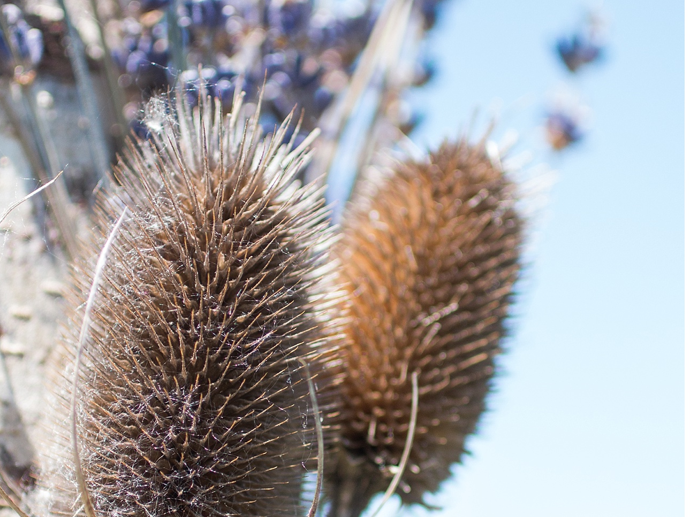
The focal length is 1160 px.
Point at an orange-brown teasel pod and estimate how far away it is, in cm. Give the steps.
Pixel: (424, 305)
Edges: (402, 499), (449, 144)
Apparent size = √((449 - 402)² + (499 - 144)²) = 358 px
Actual size ≈ 5.4 cm
Depth = focal length × actual size / apparent size = 1160 × 5.4 / 358 = 17.5 cm
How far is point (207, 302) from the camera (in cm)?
14.3
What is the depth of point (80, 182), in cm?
18.2
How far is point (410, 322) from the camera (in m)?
0.17
